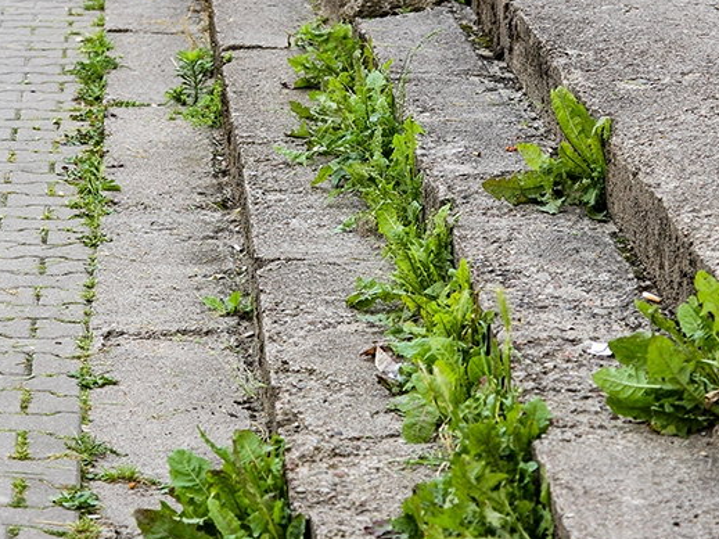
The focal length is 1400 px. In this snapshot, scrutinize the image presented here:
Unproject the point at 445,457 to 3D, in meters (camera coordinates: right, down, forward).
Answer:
(0.17, 0.37, 2.76)

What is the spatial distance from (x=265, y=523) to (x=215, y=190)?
2384mm

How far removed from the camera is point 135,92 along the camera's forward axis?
19.1ft

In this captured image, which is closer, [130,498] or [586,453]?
[586,453]

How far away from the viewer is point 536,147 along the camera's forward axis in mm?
3475

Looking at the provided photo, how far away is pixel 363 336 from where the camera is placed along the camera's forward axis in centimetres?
334

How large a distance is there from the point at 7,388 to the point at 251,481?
999 mm

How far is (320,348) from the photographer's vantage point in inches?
129

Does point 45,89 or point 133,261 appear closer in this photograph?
point 133,261

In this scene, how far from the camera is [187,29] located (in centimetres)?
661

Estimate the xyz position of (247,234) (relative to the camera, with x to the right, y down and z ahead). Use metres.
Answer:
(-0.34, -0.10, 4.23)

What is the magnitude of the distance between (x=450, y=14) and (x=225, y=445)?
239 centimetres

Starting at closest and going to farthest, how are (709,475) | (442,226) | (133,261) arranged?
(709,475), (442,226), (133,261)

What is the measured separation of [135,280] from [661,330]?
189 cm

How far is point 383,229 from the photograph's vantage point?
3683mm

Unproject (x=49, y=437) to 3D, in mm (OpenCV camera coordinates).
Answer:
(-733, 396, 3312)

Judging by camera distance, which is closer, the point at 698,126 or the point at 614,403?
the point at 614,403

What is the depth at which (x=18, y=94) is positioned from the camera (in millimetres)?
5773

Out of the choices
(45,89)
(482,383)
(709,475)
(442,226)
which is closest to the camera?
(709,475)

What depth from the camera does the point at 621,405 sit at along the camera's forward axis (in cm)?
256

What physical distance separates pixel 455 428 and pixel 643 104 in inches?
47.8

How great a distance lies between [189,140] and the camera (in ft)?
17.5

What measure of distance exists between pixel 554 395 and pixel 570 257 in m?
0.61
